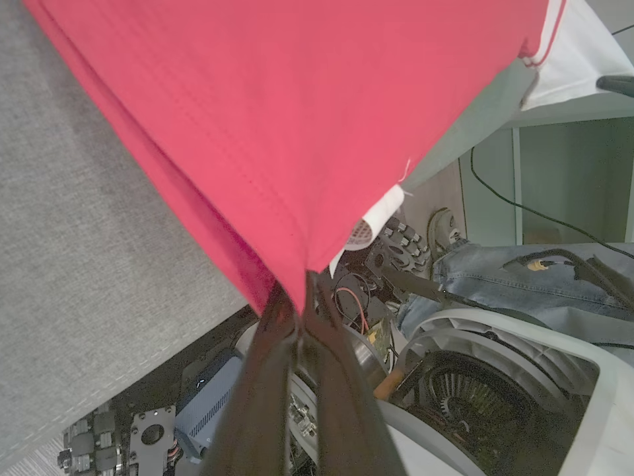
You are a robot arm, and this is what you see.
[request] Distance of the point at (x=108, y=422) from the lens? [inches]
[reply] Looks like 12.0 in.
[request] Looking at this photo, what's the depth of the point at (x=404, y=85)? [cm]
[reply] The point at (x=404, y=85) sits about 18.1 cm away.
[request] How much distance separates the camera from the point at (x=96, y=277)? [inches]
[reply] Roughly 5.2 in.
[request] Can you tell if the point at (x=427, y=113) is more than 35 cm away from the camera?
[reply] no
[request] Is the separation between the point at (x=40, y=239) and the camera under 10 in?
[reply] yes
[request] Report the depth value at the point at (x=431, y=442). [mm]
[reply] 218 mm.
